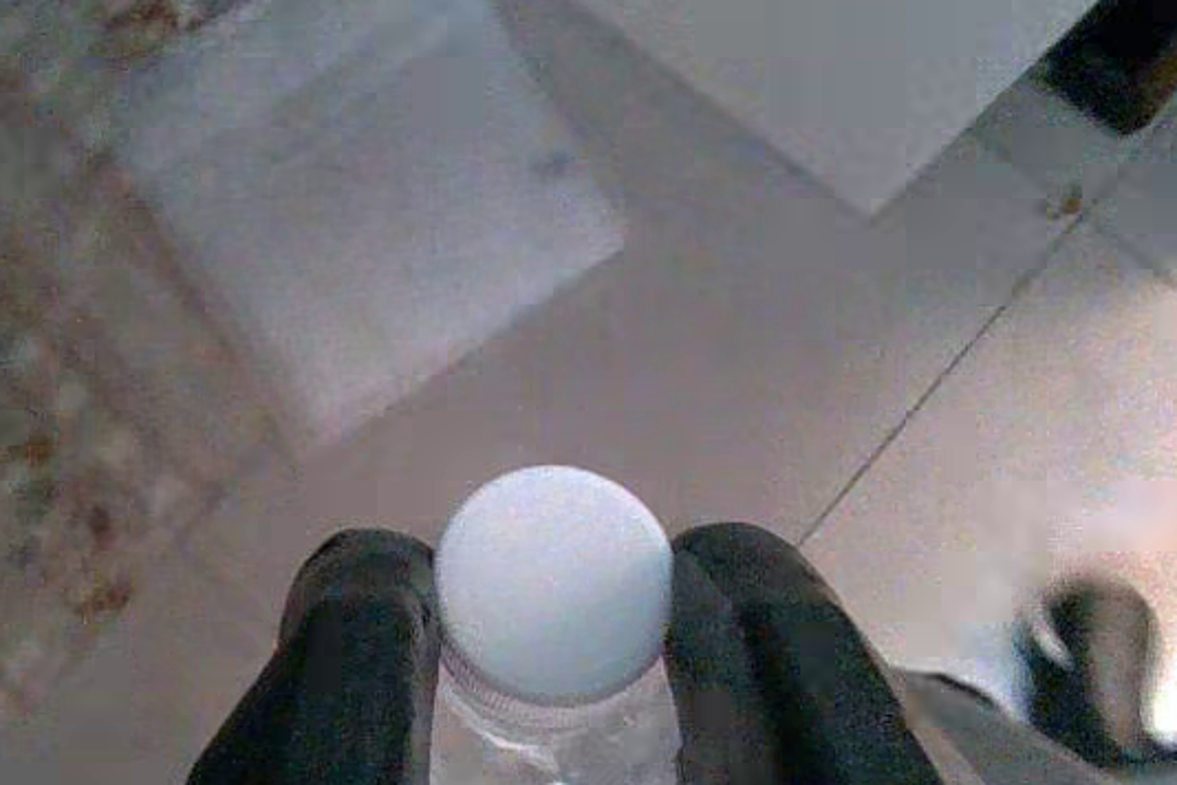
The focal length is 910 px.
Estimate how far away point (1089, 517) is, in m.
0.598
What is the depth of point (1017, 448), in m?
0.605
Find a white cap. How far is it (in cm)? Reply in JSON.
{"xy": [554, 570], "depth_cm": 9.4}
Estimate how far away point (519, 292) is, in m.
0.636
